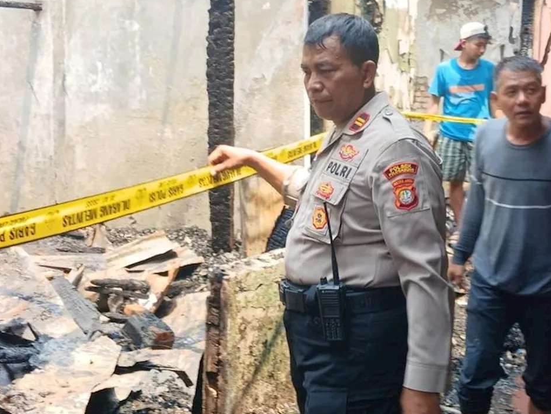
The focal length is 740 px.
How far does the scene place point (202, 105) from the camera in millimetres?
8369

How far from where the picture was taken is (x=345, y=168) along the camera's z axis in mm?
2034

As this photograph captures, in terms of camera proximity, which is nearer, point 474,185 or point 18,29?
point 474,185

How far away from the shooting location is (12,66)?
8764 millimetres

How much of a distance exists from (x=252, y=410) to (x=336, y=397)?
1627mm

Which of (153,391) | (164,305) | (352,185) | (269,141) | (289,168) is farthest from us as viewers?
(269,141)

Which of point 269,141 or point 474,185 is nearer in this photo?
point 474,185

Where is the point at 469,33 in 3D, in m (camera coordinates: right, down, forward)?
(1.68, -1.50, 6.38)

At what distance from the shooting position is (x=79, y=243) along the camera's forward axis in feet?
25.6

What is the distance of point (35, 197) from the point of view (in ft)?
29.9

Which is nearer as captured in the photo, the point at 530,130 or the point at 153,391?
the point at 530,130

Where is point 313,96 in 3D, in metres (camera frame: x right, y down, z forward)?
(0.11, -0.31, 2.09)

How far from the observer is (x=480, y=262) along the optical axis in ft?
10.8

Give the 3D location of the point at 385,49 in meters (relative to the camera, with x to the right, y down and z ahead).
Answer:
(0.94, -1.35, 6.33)

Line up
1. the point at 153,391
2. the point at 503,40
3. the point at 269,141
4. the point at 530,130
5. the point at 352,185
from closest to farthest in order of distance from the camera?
the point at 352,185 → the point at 530,130 → the point at 153,391 → the point at 269,141 → the point at 503,40

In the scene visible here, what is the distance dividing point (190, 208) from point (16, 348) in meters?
4.65

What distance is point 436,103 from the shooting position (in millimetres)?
6641

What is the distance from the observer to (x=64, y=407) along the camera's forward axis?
3.28 m

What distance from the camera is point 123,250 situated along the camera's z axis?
674 cm

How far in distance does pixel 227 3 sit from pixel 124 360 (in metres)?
3.27

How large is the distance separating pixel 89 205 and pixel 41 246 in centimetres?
438

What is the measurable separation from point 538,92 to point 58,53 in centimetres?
678

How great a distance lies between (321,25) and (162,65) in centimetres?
658
